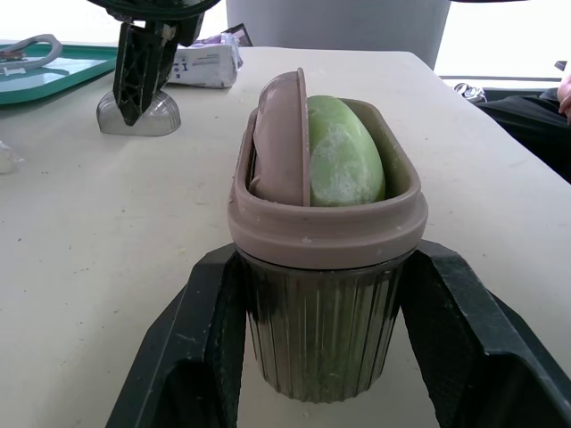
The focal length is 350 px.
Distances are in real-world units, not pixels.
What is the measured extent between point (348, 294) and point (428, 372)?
0.022 metres

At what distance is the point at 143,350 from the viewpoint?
6.0 centimetres

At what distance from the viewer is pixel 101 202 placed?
212 millimetres

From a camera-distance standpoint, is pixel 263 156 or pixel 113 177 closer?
pixel 263 156

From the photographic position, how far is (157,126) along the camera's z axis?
0.283 m

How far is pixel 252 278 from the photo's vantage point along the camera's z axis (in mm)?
76

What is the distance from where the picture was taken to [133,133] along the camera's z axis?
0.945 feet

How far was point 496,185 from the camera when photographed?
23.6 centimetres

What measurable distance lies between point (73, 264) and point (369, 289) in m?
0.155

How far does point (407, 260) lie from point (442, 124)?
0.929 feet

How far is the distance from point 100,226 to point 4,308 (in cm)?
5.9

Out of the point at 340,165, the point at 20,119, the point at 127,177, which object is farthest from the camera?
the point at 20,119

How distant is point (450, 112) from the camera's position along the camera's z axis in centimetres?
34.2

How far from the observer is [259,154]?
0.078m

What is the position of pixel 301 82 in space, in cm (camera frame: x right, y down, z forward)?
(0.3, -3.0, 7.8)

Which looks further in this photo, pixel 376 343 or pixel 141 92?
pixel 141 92

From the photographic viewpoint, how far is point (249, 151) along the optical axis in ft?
0.279

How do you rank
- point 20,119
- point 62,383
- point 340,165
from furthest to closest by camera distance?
point 20,119 → point 62,383 → point 340,165

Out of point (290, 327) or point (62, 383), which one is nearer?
point (290, 327)

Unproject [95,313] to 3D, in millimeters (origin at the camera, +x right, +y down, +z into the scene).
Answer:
(-81, 40, 147)

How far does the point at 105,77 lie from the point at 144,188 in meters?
0.280

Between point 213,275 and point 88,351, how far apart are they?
0.315 feet

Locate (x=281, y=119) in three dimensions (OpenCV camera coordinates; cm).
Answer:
(-0.2, -2.1, 7.5)
